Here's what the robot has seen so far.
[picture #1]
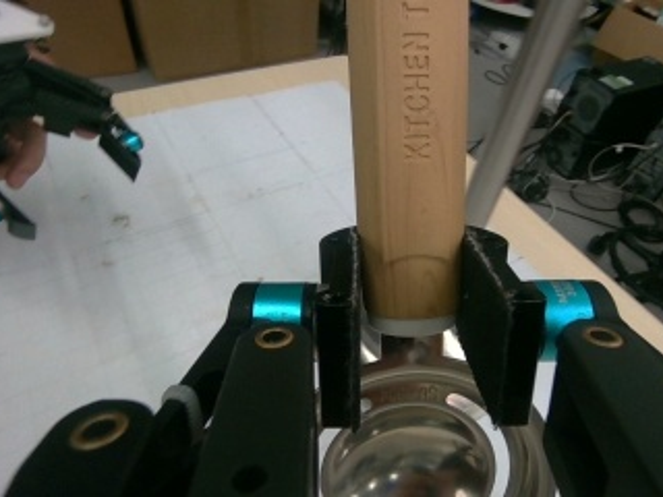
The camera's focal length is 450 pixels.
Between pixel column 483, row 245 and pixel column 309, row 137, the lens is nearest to pixel column 483, row 245.
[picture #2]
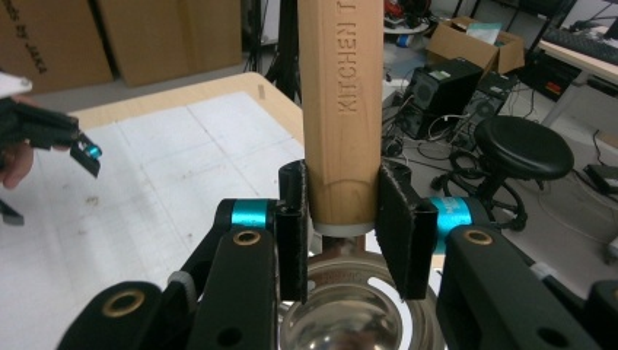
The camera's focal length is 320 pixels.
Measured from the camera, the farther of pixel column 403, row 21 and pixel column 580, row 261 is pixel column 403, row 21.
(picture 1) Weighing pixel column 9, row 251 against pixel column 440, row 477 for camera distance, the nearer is pixel column 440, row 477.
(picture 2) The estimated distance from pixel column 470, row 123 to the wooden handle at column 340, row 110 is one thousand seven hundred fifty-three millimetres.
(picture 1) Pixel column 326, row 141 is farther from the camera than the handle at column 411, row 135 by four hundred eighty-one millimetres.
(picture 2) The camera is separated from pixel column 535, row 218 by one thousand four hundred forty-one millimetres.
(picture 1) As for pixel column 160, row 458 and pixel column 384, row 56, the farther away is pixel column 384, row 56.
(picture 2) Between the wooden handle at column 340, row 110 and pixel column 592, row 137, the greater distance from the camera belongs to pixel column 592, row 137.
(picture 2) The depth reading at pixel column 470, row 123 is one thousand six hundred sixteen millimetres.
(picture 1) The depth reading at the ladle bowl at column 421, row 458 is eighty-nine millimetres.
